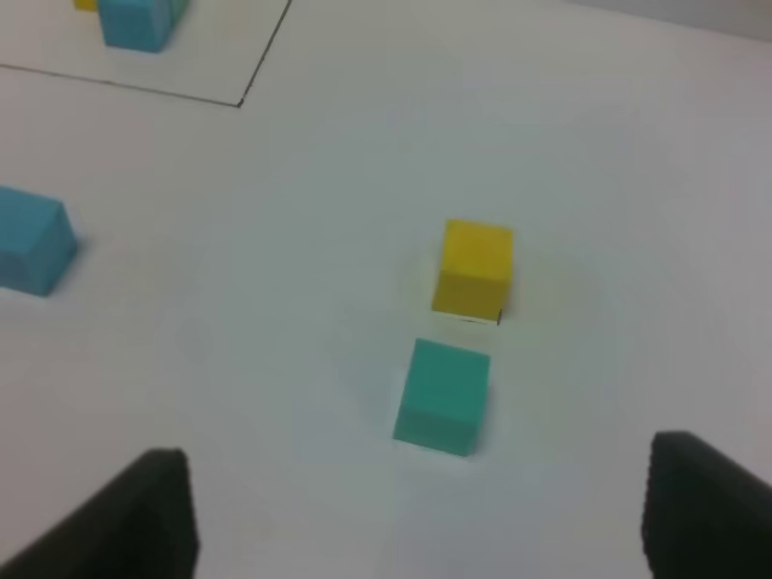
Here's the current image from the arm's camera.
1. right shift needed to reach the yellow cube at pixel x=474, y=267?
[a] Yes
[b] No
[a]
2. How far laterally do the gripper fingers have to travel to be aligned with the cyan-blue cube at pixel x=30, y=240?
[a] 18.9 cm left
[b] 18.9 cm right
[a]
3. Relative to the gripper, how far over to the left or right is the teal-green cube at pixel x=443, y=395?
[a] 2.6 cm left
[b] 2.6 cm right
[b]
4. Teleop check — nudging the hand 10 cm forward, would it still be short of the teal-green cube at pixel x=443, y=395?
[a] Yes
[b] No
[a]
